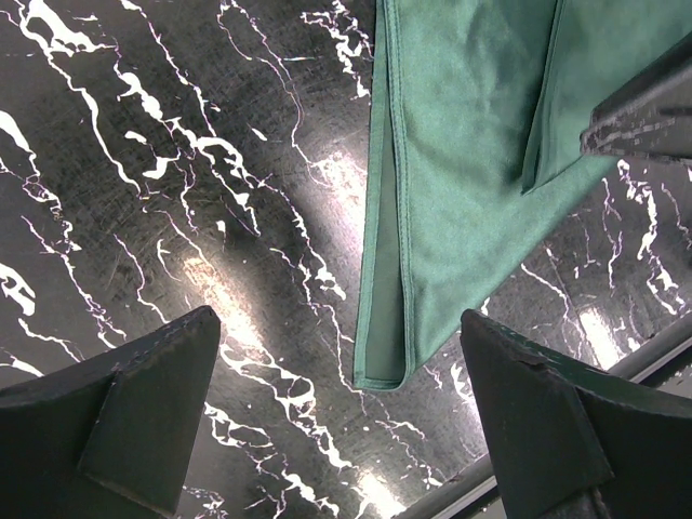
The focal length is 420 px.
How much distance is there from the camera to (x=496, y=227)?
0.953 ft

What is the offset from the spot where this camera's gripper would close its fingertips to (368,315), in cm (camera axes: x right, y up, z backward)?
(1.6, -1.6, -13.6)

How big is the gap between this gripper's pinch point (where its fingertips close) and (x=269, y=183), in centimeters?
13.5

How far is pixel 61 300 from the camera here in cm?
24.8

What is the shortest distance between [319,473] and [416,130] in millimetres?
249

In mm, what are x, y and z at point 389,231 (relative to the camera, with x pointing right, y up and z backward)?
(28, 21, -276)

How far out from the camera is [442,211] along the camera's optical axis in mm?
280

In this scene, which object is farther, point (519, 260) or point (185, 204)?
point (519, 260)

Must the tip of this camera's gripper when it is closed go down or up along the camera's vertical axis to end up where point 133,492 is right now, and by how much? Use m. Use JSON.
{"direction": "down", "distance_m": 0.029}

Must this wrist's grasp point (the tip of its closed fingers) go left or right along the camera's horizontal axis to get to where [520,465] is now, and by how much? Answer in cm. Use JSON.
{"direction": "right", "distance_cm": 4.4}

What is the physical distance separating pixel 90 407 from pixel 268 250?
0.645 ft

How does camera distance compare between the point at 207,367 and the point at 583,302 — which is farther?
the point at 583,302

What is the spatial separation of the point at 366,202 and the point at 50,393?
0.22 meters

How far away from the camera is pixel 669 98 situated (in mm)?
185

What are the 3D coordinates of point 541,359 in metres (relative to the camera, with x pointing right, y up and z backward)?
(0.045, -0.022, -0.097)

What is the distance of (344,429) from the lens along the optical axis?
0.30 metres

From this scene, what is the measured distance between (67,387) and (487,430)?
107 millimetres

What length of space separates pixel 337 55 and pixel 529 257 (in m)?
0.19

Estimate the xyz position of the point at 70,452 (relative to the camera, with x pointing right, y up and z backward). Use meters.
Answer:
(-0.044, -0.030, -0.067)

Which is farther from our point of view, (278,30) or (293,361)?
(293,361)

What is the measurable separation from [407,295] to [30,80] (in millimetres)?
248

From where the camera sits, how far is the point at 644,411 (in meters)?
0.06

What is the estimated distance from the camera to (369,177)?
267 mm

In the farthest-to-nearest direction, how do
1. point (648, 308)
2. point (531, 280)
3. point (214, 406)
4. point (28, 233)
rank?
point (648, 308) > point (531, 280) > point (214, 406) > point (28, 233)

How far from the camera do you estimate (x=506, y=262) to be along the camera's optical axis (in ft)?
0.97

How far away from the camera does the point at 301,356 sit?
0.28m

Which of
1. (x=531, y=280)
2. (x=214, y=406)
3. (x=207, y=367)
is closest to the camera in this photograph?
(x=207, y=367)
